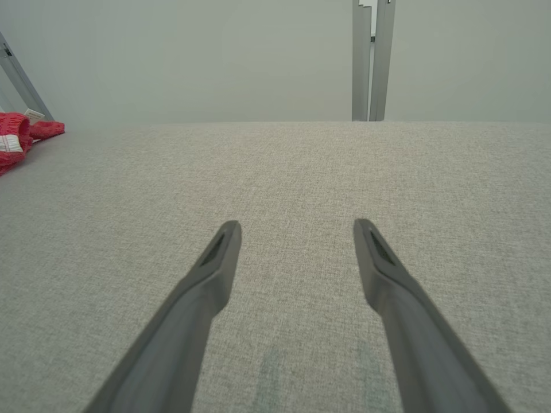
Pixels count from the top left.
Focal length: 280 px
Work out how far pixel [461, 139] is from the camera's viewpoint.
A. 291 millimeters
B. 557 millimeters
A
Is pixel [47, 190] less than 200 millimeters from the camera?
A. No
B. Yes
A
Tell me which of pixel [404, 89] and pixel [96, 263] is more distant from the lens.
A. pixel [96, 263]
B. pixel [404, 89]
B
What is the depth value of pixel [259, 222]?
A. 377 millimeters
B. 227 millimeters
B
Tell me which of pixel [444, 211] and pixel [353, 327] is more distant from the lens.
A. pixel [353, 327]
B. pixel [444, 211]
B
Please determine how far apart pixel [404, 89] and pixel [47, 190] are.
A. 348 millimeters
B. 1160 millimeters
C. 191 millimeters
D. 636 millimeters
D
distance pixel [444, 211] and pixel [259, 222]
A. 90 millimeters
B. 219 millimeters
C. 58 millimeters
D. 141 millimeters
D
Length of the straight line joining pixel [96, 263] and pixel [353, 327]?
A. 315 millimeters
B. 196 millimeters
B
